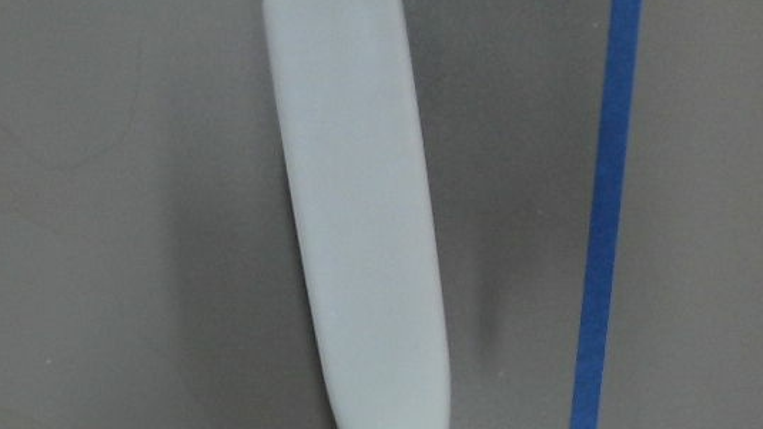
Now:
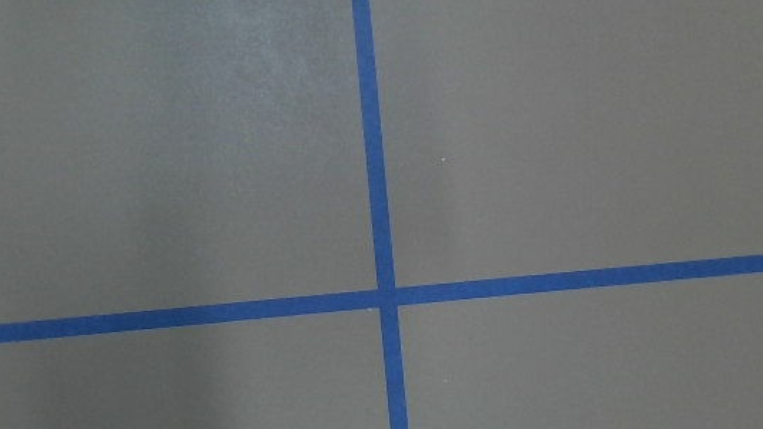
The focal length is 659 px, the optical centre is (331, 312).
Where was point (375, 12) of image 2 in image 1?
out of view
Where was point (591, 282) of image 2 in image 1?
out of view
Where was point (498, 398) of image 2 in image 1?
out of view
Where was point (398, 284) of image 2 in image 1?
out of view
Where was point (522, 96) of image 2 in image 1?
out of view
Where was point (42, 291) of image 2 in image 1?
out of view
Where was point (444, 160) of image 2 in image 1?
out of view
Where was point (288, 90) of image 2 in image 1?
out of view
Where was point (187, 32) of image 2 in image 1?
out of view
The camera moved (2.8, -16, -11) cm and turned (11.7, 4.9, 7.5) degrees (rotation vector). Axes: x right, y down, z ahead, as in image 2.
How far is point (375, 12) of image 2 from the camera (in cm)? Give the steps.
Match in image 1: out of view, so can't triangulate
Depth by eye ≈ 36.1 cm
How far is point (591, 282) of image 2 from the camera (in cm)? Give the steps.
Match in image 1: out of view, so can't triangulate
Depth by eye ≈ 36.2 cm
